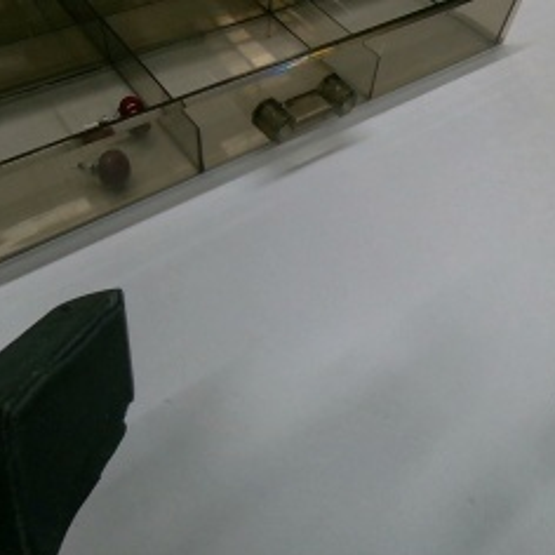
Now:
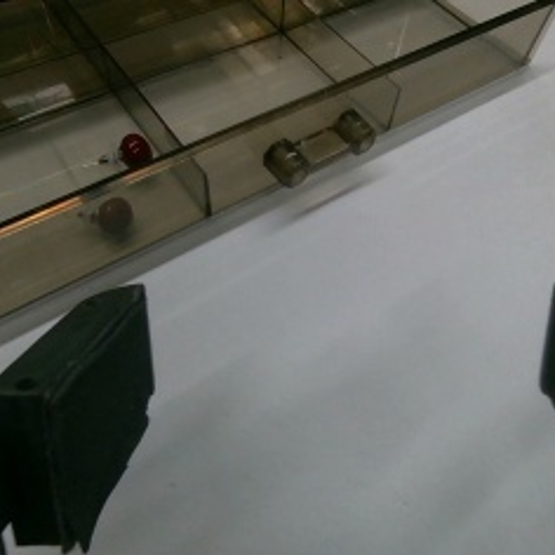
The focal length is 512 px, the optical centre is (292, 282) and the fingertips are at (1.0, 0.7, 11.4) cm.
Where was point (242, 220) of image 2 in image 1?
[233, 176]
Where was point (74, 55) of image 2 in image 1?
[73, 26]
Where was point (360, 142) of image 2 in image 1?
[342, 103]
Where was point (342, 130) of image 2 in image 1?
[325, 92]
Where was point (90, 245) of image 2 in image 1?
[90, 195]
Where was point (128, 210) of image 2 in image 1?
[126, 163]
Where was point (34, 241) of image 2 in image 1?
[37, 189]
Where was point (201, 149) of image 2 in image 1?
[191, 101]
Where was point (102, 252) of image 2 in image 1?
[101, 202]
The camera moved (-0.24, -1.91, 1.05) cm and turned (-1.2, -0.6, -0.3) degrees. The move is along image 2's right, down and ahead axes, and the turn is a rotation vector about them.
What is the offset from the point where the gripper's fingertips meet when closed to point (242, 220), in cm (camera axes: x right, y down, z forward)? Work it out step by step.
Match in image 1: (233, 176)
Lens distortion: small
With the camera's turn undone = (233, 176) rotated by (1.2, 0.6, 0.3) degrees = (239, 165)
Parallax in y = 165 − 220 = -55 px
Pixels from centre = 165 − 282 = -117 px
Depth = (focal length × move down − pixels from centre × move ahead) ÷ parallax = (512 × (-1.91) − (-117) × 1.05) ÷ (-55) = (-977.92 − (-122.85)) ÷ (-55) = -855.07 ÷ (-55) = 15.5 cm
Right of the camera = (x − centre x) × depth ÷ focal length = (242 − 292) × 15.5 ÷ 512 = -1.5 cm
Down from the camera = (y − centre y) × depth ÷ focal length = (220 − 282) × 15.5 ÷ 512 = -1.9 cm
From the fingertips = (right, down, depth) − fingertips = (-1.5, -1.9, 15.5) − (1.0, 0.7, 11.4) = (-2.5, -2.6, 4.1) cm
Is that point where the fingertips would close? no
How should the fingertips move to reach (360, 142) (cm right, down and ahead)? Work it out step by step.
Match in image 1: (342, 103)
Lens distortion: small
With the camera's turn undone = (342, 103) rotated by (1.2, 0.6, 0.3) degrees = (349, 91)
Parallax in y = 91 − 142 = -51 px
Pixels from centre = 91 − 282 = -191 px
Depth = (focal length × move down − pixels from centre × move ahead) ÷ parallax = (512 × (-1.91) − (-191) × 1.05) ÷ (-51) = (-977.92 − (-200.55)) ÷ (-51) = -777.37 ÷ (-51) = 15.2 cm
Right of the camera = (x − centre x) × depth ÷ focal length = (360 − 292) × 15.2 ÷ 512 = 2.0 cm
Down from the camera = (y − centre y) × depth ÷ focal length = (142 − 282) × 15.2 ÷ 512 = -4.2 cm
From the fingertips = (right, down, depth) − fingertips = (2.0, -4.2, 15.2) − (1.0, 0.7, 11.4) = (1.0, -4.9, 3.8) cm
Is that point where the fingertips would close? no
